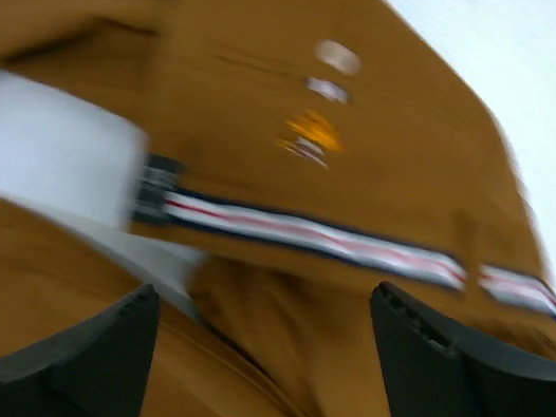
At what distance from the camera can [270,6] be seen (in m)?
0.24

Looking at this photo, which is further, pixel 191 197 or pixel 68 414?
pixel 191 197

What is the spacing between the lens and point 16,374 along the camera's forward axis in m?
0.07

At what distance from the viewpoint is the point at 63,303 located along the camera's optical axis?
271 millimetres

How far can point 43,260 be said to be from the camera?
10.69 inches

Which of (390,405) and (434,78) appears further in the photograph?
(434,78)

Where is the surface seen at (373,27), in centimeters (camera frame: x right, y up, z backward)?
(5.5, 10.5, -24.6)

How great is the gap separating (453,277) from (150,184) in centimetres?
17.3

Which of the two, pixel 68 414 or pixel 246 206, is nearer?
pixel 68 414

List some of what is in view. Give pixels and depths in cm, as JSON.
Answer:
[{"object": "bunched waistband", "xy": [326, 235], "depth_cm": 22.5}]

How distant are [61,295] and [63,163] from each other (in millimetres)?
88

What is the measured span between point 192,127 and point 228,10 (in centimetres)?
7.1

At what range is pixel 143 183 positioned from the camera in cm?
21.8

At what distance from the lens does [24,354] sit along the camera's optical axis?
0.08 meters

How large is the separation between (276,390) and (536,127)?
0.825 feet

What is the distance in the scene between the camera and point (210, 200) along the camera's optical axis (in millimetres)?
219

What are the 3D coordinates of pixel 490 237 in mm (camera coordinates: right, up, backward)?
(120, -16, -235)

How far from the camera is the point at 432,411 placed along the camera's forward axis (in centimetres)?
9.2
